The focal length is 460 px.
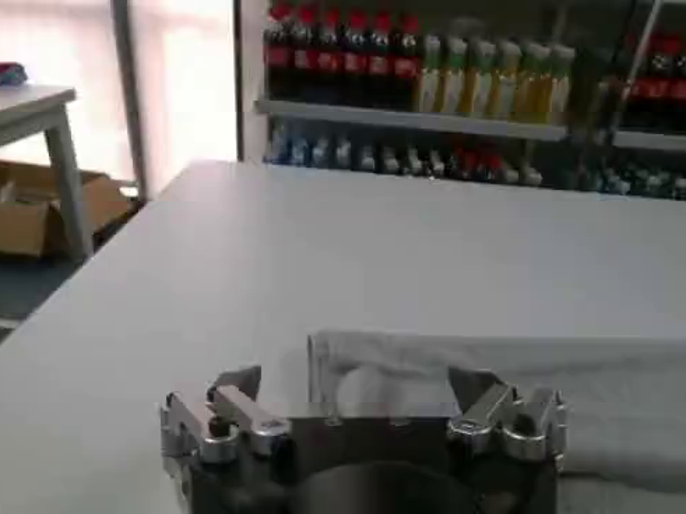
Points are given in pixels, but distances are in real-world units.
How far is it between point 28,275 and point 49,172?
604 millimetres

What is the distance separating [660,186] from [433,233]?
4.113 ft

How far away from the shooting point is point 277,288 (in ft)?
1.215

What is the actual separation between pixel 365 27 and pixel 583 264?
1.058 metres

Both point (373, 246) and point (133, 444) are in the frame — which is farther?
point (373, 246)

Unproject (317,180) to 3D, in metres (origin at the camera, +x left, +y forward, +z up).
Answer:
(0.033, 0.594, 0.098)

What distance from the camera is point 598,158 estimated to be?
1.263m

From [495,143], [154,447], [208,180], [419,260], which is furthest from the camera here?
[495,143]

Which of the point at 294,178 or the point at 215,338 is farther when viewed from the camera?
the point at 294,178

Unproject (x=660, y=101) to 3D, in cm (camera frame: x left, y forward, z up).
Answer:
(-88.7, 131.1, 43.5)

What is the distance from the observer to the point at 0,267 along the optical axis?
170.2 centimetres

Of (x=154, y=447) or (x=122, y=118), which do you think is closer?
(x=154, y=447)

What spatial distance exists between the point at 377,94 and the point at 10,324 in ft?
4.172

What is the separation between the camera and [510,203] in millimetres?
578

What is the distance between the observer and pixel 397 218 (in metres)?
0.509

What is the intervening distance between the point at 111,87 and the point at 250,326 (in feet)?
6.682

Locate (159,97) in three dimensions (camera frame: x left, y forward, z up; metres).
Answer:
(0.788, 1.962, 0.687)

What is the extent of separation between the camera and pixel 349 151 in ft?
4.749

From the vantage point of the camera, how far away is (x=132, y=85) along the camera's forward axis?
191.2cm

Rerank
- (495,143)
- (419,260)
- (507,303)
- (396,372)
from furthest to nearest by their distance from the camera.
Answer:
(495,143)
(419,260)
(507,303)
(396,372)

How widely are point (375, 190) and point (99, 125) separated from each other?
6.304ft

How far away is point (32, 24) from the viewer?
73.24 inches

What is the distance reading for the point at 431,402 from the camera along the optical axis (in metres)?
0.275
